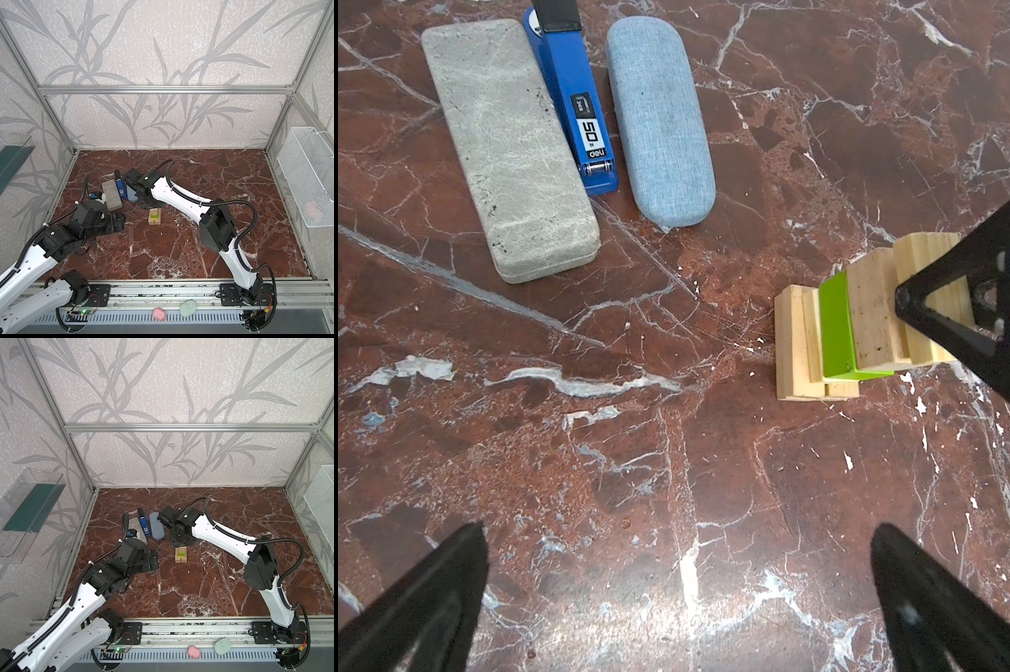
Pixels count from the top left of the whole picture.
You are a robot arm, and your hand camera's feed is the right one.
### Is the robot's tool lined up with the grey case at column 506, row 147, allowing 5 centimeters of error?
No

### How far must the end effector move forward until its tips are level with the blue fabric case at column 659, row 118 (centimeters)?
That'd be 24.1 centimeters.

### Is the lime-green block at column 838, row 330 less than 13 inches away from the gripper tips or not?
Yes

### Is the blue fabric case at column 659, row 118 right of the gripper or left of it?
Left, judging by the image.

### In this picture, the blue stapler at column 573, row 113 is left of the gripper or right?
Left for the blue stapler at column 573, row 113.

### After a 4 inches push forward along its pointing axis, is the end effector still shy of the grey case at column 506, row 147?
Yes

